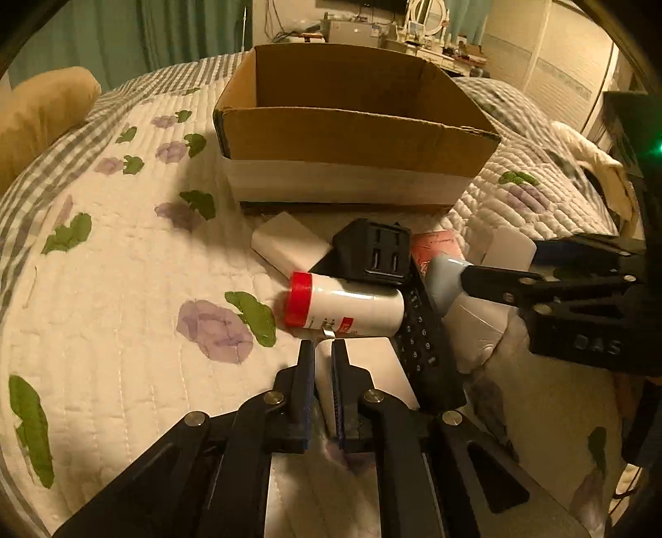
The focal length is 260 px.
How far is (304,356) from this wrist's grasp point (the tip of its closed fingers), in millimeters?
25

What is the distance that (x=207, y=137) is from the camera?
0.841 feet

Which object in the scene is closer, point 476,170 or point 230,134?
point 230,134

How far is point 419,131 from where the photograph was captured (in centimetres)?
14.1

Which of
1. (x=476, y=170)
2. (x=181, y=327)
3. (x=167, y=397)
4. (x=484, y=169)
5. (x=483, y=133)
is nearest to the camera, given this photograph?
(x=167, y=397)

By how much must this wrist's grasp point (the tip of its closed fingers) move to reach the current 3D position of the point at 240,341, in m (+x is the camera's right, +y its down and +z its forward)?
(-0.043, -0.003, 0.001)

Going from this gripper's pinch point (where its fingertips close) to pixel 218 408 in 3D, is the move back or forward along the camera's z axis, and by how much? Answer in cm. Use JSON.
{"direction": "back", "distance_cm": 3.4}

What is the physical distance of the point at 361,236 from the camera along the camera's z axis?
0.514 ft

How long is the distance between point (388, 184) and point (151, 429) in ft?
0.717

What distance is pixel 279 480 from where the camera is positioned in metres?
0.087

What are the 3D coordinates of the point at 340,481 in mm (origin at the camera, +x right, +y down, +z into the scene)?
(10, 99, 99)

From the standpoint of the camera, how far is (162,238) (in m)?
0.157

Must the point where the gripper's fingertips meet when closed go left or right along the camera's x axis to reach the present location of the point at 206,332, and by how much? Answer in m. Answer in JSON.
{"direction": "left", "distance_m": 0.061}

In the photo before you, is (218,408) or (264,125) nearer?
(218,408)

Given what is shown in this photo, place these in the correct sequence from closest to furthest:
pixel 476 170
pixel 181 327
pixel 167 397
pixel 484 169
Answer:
pixel 167 397, pixel 181 327, pixel 476 170, pixel 484 169

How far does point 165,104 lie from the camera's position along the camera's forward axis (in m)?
0.287

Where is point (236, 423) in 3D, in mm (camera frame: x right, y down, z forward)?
(-26, 43, 66)

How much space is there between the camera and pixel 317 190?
19.3 centimetres

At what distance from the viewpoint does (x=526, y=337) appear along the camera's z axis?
117 mm

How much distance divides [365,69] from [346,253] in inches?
10.25

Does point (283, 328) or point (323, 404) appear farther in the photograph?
point (283, 328)

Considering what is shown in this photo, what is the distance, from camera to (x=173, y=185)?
0.207m

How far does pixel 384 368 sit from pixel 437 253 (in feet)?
0.423

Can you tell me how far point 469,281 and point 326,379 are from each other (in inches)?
3.86

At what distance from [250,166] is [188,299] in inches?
3.97

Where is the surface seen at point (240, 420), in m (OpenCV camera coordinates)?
(-0.025, 0.042, 0.068)

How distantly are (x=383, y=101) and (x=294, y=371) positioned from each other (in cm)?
35.1
